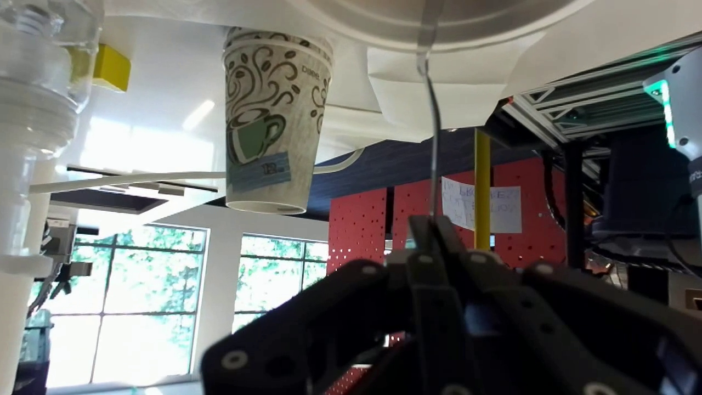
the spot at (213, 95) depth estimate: 17.2 inches.
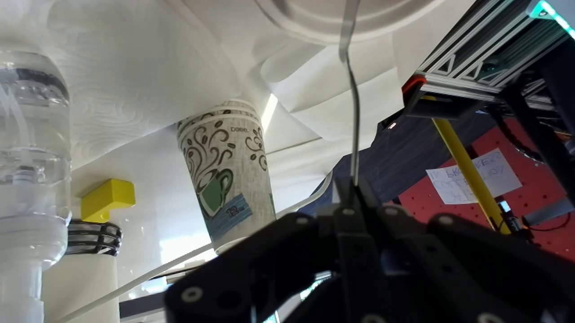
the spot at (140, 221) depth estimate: 21.0 inches.
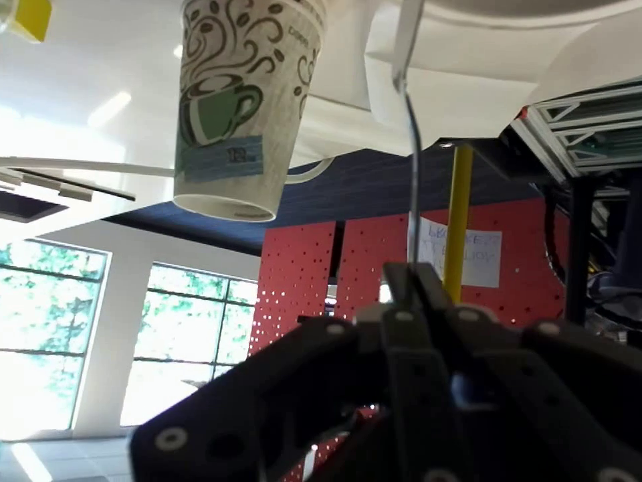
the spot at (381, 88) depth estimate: 14.4 inches.
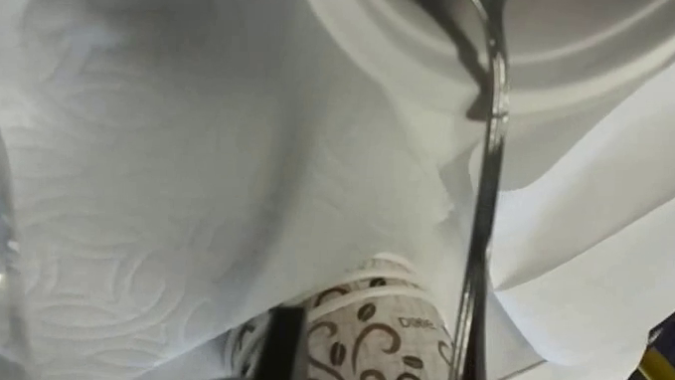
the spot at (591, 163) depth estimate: 11.5 inches.
